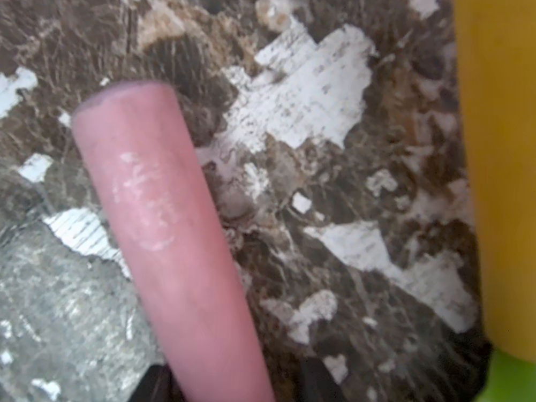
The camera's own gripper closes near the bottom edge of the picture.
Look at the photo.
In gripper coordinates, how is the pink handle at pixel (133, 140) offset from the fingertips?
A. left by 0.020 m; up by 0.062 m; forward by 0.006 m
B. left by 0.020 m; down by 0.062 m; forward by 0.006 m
A. left by 0.020 m; up by 0.062 m; forward by 0.006 m
